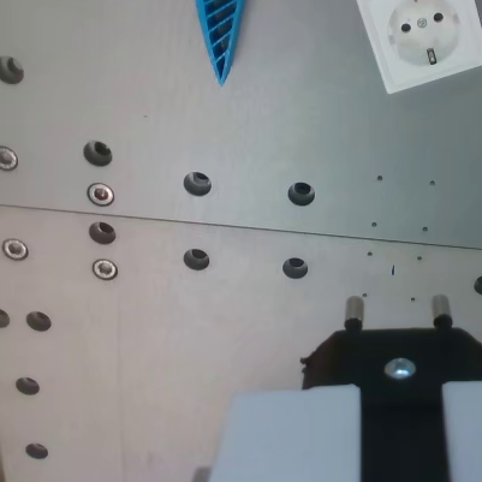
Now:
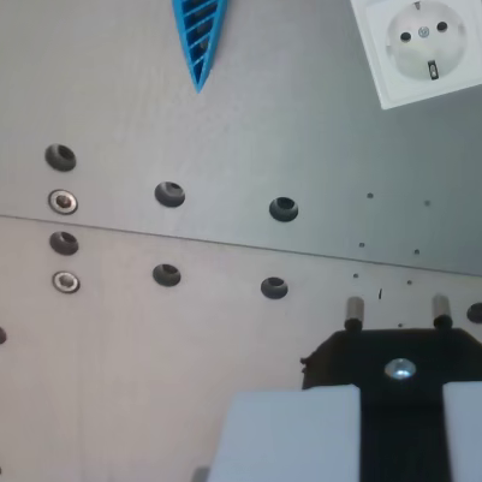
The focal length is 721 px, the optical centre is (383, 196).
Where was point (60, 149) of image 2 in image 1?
[97, 146]
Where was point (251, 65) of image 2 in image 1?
[268, 61]
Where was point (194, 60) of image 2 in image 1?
[216, 57]
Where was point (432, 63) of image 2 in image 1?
[430, 50]
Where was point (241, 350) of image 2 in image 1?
[266, 328]
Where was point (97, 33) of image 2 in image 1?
[129, 37]
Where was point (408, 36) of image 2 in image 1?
[408, 27]
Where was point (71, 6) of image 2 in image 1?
[105, 14]
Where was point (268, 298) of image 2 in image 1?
[289, 278]
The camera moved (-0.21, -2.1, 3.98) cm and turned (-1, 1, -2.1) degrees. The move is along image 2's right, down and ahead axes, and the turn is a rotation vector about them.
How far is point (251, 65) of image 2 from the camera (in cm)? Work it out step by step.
In image 1: (268, 61)
Lens distortion: small
Without the rotation = (268, 61) rotated by (1, -1, 2.1) degrees = (260, 43)
Disparity in y = 43 − 65 = -22 px
Pixels from centre = 43 − 196 = -153 px
Depth = (focal length × move down − pixels from centre × move ahead) / disparity = (721 × (-2.1) − (-153) × 3.98) / (-22) = (-1514.1 − (-608.94)) / (-22) = -905.16 / (-22) = 41.1 cm
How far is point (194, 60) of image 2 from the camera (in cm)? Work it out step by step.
In image 1: (216, 57)
Lens distortion: small
Without the rotation = (216, 57) rotated by (1, -1, 2.1) degrees = (208, 37)
Disparity in y = 37 − 60 = -23 px
Pixels from centre = 37 − 196 = -159 px
Depth = (focal length × move down − pixels from centre × move ahead) / disparity = (721 × (-2.1) − (-159) × 3.98) / (-23) = (-1514.1 − (-632.82)) / (-23) = -881.28 / (-23) = 38.3 cm
